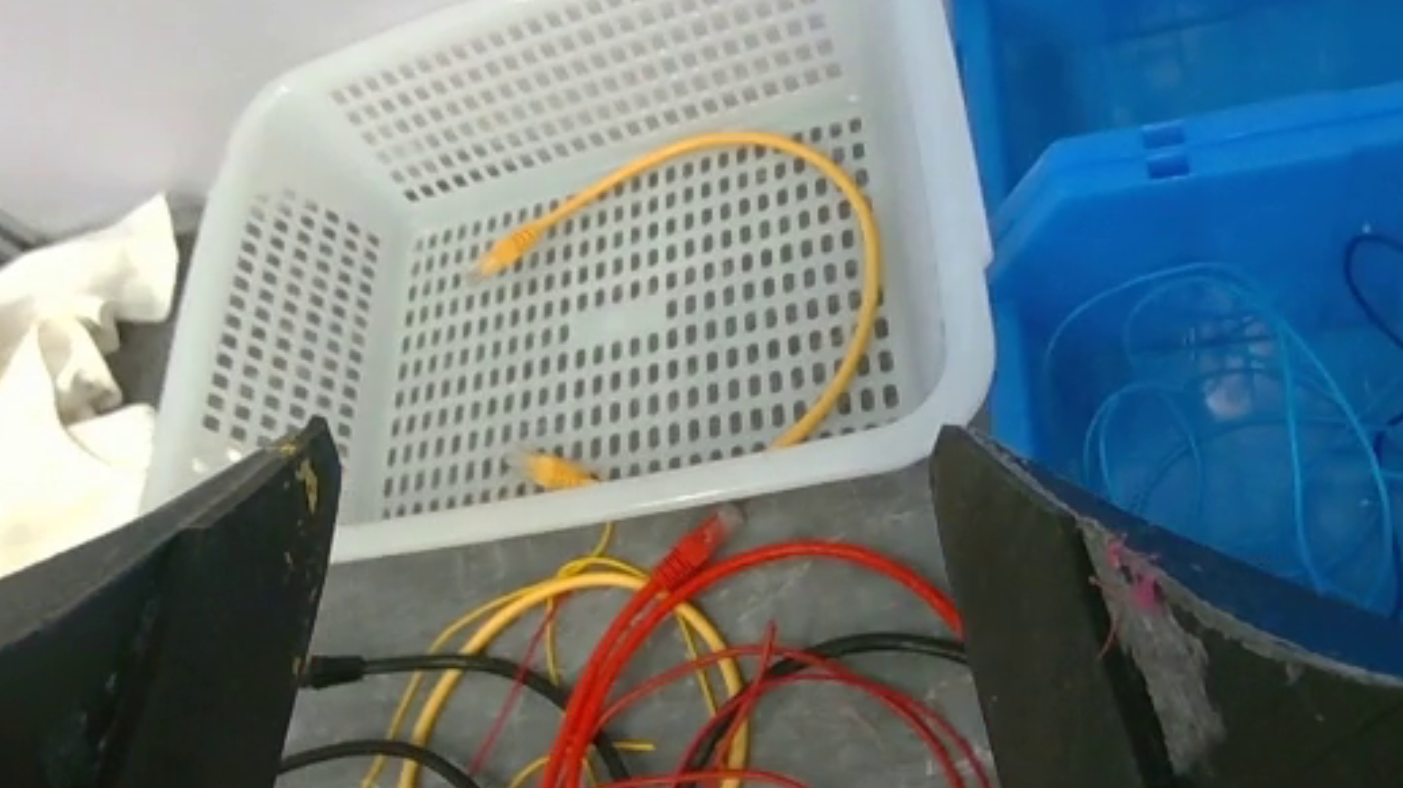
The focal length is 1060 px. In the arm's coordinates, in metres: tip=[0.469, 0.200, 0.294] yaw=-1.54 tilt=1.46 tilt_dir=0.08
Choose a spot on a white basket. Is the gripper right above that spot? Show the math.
White basket: pixel (673, 320)
Going straight down, the gripper lands at: (973, 774)
Error right in the picture ≈ -0.100 m
Error up in the picture ≈ 0.202 m
Picture right, in the arm's axes = (cos(yaw), sin(yaw)) = (cos(-1.54), sin(-1.54)) = (0.031, -1.000)
Picture up, in the arm's axes = (-sin(yaw), cos(yaw)) = (1.000, 0.031)
Move = error right × picture right + error up × picture up = -0.100 × (0.031, -1.000) + 0.202 × (1.000, 0.031) = (0.199, 0.106) m
Target = tip + move = (0.469, 0.200) + (0.199, 0.106) = (0.668, 0.306) m
Length of the move = √(0.199² + 0.106²) = 0.225 m
Lined up (within 0.02 m)? 0.225 ≥ 0.02, so no
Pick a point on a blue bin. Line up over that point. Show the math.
Blue bin: pixel (1239, 1)
Going straight down, the gripper lands at: (973, 774)
Error right in the picture ≈ 0.164 m
Error up in the picture ≈ 0.283 m
Picture right, in the arm's axes = (cos(yaw), sin(yaw)) = (cos(-1.54), sin(-1.54)) = (0.031, -1.000)
Picture up, in the arm's axes = (-sin(yaw), cos(yaw)) = (1.000, 0.031)
Move = error right × picture right + error up × picture up = 0.164 × (0.031, -1.000) + 0.283 × (1.000, 0.031) = (0.288, -0.155) m
Target = tip + move = (0.469, 0.200) + (0.288, -0.155) = (0.757, 0.045) m
Length of the move = √(0.288² + (-0.155)²) = 0.327 m
Lined up to begin with (within 0.02 m)? 0.327 ≥ 0.02, so no
